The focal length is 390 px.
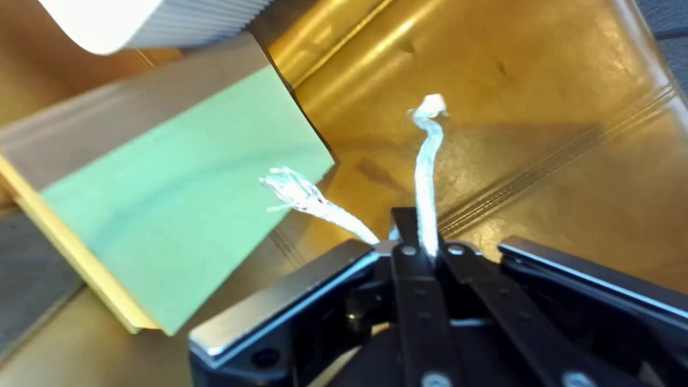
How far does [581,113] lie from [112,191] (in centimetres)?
39.2

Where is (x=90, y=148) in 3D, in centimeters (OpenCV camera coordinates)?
(-15.1, -2.7, 23.6)

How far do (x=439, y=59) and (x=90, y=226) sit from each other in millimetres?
312

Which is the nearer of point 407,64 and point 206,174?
point 206,174

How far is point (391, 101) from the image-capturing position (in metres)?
0.39

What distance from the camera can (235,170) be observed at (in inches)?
12.06

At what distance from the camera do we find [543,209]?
1.310 ft

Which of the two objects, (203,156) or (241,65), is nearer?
(203,156)

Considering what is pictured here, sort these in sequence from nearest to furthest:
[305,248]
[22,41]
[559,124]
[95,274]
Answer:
[95,274] < [22,41] < [559,124] < [305,248]

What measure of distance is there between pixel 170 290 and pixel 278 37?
25.1 cm

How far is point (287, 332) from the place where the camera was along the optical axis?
9.6 centimetres

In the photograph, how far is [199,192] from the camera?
27.9cm

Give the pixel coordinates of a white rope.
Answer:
[425,183]

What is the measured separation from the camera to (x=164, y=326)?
23.9 cm

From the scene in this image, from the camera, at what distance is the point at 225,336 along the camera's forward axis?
9.0cm

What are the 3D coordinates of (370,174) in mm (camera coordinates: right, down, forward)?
(28, -20, 412)

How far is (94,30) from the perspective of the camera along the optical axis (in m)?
0.24

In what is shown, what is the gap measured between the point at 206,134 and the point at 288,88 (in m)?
0.12
